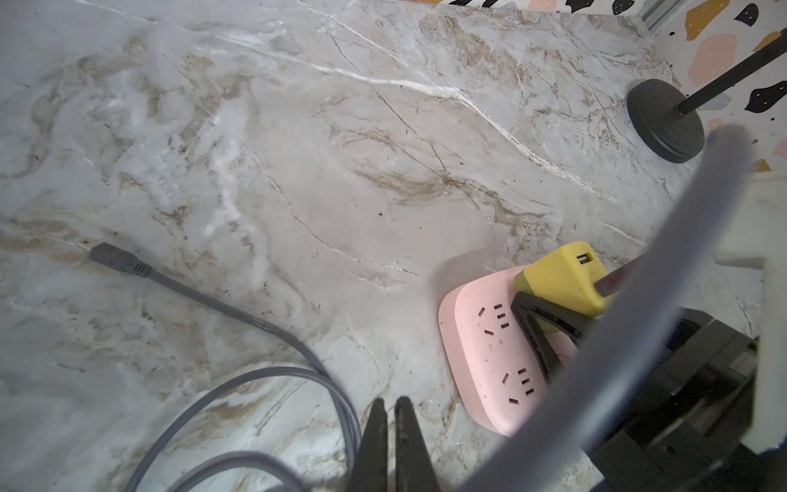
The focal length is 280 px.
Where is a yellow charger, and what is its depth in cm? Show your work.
Position in the image: (562, 277)
Edges: (557, 304), (580, 241)
Size in pixels = √((580 − 557)² + (304 − 241)²) = 67 px
Real size ≈ 3.9 cm
Distance = focal length × real size / size in pixels = 280 × 3.9 / 67 = 16.3 cm
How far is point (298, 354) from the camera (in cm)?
17.8
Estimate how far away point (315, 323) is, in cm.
18.6
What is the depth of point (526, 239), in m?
0.257
